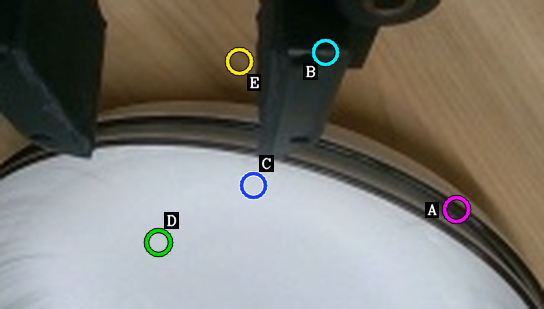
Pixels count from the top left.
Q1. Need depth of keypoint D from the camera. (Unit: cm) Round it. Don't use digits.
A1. Twenty-one centimetres.

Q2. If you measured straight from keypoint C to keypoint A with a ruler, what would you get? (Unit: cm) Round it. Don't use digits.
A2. Six centimetres.

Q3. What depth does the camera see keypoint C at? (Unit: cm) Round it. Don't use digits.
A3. Eighteen centimetres.

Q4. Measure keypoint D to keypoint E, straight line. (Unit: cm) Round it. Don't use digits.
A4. Seven centimetres.

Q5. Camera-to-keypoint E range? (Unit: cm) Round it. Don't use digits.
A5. Seventeen centimetres.

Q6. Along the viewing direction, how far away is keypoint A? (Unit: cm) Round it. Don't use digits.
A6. Fourteen centimetres.

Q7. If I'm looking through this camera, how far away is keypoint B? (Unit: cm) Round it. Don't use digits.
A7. Seven centimetres.

